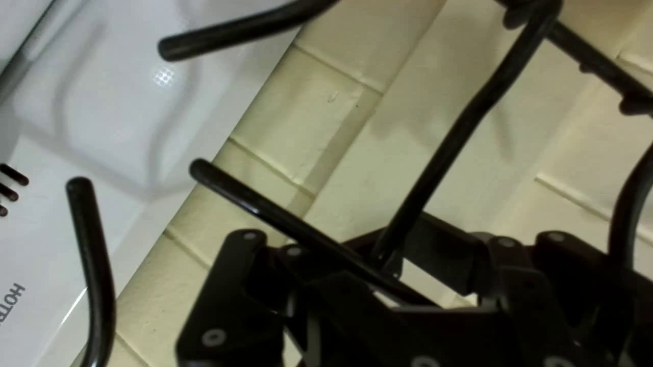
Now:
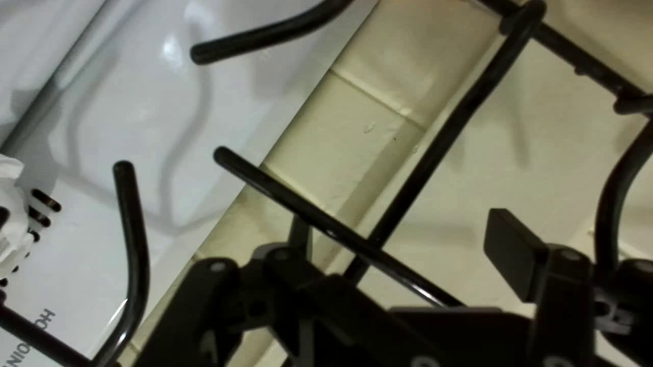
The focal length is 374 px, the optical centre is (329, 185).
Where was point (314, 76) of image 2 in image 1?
[276, 48]
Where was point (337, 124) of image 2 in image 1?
[301, 96]
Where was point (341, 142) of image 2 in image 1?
[305, 112]
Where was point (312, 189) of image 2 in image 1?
[280, 159]
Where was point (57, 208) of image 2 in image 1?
[24, 181]
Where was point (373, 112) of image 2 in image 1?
[335, 82]
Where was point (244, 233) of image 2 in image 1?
[215, 206]
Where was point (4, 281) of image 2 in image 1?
out of view
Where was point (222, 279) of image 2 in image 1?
on the gripper
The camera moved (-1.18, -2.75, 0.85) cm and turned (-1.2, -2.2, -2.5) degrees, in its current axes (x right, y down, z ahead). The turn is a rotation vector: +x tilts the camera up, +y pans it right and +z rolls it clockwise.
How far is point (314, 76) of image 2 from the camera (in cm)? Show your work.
Same point in image 1: (276, 48)
Lens distortion: small
Without the rotation = (276, 48) rotated by (1.2, 2.2, 2.5) degrees = (296, 38)
Disparity in y = 38 − 76 = -38 px
Pixels from centre = 38 − 185 = -147 px
Depth = (focal length × move down − pixels from centre × move ahead) ÷ disparity = (374 × (-2.75) − (-147) × 0.85) ÷ (-38) = (-1028.5 − (-124.95)) ÷ (-38) = -903.55 ÷ (-38) = 23.8 cm
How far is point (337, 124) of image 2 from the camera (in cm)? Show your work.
Same point in image 1: (301, 96)
Lens distortion: small
Without the rotation = (301, 96) rotated by (1.2, 2.2, 2.5) degrees = (319, 87)
Disparity in y = 87 − 124 = -37 px
Pixels from centre = 87 − 185 = -98 px
Depth = (focal length × move down − pixels from centre × move ahead) ÷ disparity = (374 × (-2.75) − (-98) × 0.85) ÷ (-37) = (-1028.5 − (-83.3)) ÷ (-37) = -945.2 ÷ (-37) = 25.5 cm
